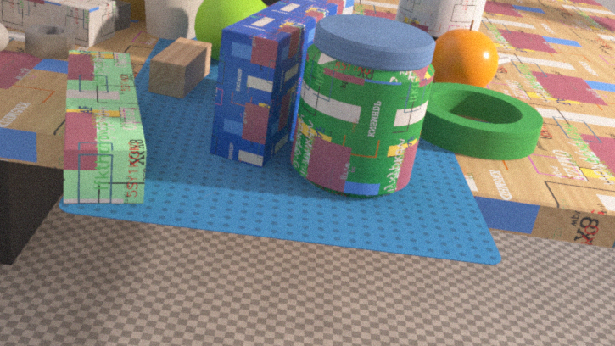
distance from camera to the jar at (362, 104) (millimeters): 457
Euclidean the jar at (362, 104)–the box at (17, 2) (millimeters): 411
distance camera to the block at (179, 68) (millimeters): 595
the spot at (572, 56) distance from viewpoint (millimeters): 921
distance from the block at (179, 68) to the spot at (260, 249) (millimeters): 1549
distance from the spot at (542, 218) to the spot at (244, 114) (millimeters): 228
